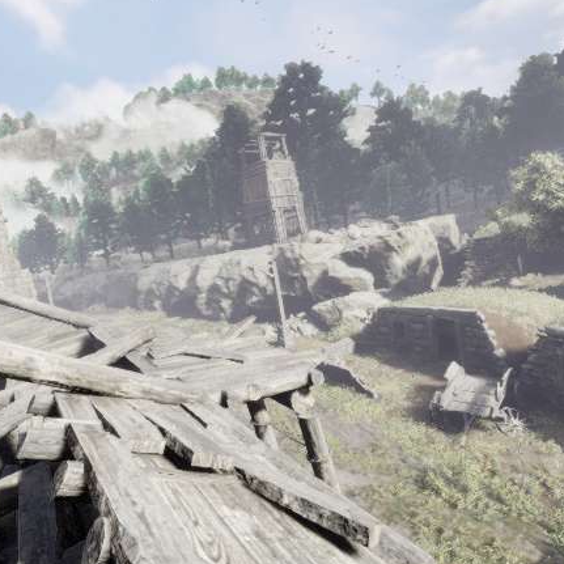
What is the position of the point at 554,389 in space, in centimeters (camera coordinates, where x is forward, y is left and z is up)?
(1556, -908, -359)

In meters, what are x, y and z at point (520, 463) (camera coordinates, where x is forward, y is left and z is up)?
(12.72, -6.49, -5.01)

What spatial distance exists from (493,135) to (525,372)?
95.0ft

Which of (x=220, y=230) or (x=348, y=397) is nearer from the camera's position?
(x=348, y=397)

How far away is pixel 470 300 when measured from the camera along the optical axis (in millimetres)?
19393

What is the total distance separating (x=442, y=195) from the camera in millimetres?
78819

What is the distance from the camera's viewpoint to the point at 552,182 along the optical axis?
20552mm

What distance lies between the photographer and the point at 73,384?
548cm

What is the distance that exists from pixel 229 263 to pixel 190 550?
29650mm

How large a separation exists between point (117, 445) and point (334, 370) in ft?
51.5

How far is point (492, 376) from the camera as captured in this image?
57.0 feet

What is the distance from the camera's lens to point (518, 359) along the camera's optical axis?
17067 mm

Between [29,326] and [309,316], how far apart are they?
55.9 ft

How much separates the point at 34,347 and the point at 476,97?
7584 cm

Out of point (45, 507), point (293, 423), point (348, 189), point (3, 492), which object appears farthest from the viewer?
point (348, 189)

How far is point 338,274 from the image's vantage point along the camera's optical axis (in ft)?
86.2

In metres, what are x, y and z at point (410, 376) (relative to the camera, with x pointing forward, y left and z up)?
(18.68, -5.28, -3.94)

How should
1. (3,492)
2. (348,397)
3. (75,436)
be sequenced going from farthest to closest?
1. (348,397)
2. (3,492)
3. (75,436)

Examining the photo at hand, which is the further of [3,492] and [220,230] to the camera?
[220,230]

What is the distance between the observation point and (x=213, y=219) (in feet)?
145

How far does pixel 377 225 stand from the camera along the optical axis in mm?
29908

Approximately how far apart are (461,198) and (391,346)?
181ft

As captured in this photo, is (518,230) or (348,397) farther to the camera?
(518,230)
